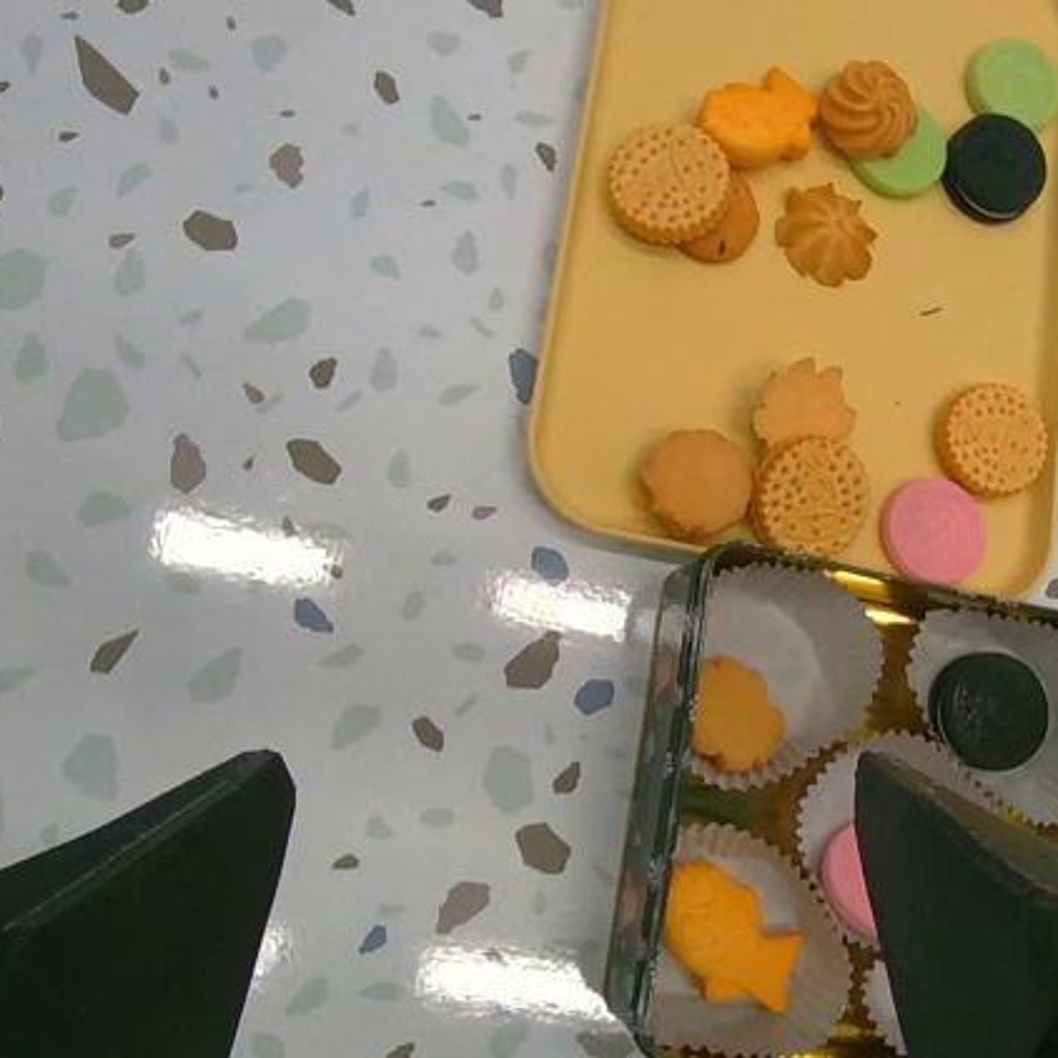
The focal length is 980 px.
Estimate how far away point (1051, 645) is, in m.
0.375
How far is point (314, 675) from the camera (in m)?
0.339
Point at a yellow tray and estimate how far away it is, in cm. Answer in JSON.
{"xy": [665, 344], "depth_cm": 38.3}
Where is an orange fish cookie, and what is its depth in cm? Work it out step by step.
Pixel: (715, 933)
Edge pixels: (722, 1000), (740, 884)
Size in the image = sqrt((740 - 722)**2 + (1000 - 884)**2) = 117 px
Actual size ~ 4.0 cm
Distance = focal length * actual size / size in the image = 980 * 4.0 / 117 = 33.5 cm
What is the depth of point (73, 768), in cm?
31.8
